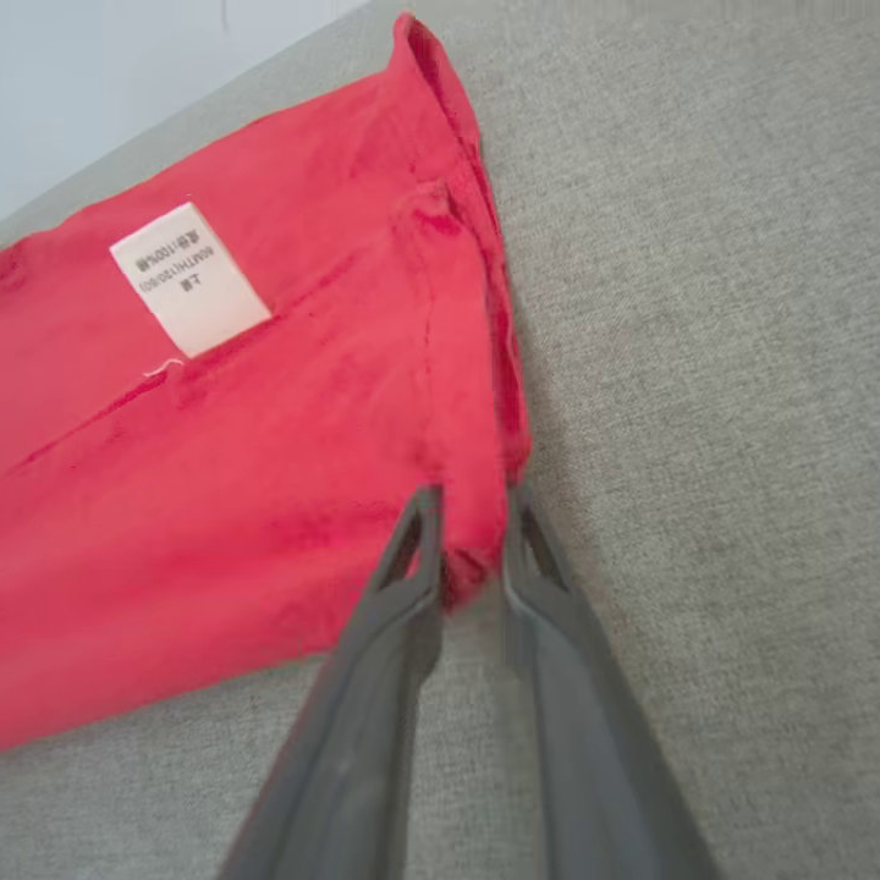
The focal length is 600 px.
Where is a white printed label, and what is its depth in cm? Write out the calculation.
Position in the image: (170, 254)
Edges: (150, 310), (229, 254)
Apparent span = √((229 - 150)² + (310 - 254)²) = 97 px
Real span ≈ 2.5 cm
Distance = focal length × real span / apparent span = 600 × 2.5 / 97 = 15.5 cm
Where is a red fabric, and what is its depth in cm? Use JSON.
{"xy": [83, 533], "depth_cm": 16.2}
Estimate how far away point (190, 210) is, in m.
0.144
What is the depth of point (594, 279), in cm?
14.9
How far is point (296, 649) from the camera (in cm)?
13.3
